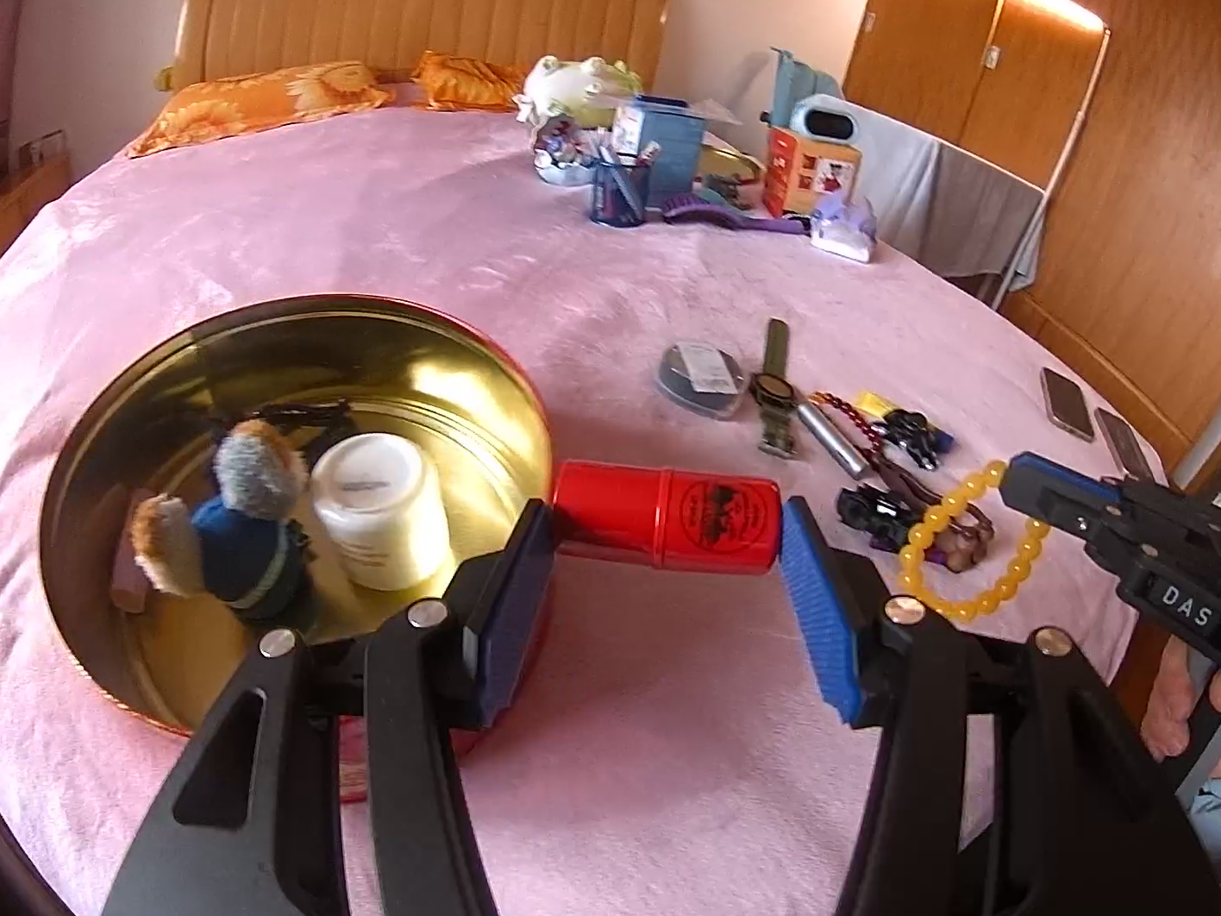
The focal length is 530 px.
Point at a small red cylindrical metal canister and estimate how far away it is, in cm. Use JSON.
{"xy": [665, 519], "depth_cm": 11.7}
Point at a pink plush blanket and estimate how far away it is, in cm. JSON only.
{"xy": [410, 246], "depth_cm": 51.7}
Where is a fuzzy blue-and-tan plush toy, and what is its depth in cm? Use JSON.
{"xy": [238, 531], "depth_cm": 16.5}
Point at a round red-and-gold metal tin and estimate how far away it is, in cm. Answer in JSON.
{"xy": [497, 367], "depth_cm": 26.4}
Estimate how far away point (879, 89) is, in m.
2.072
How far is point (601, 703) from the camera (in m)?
0.197
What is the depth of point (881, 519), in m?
0.311
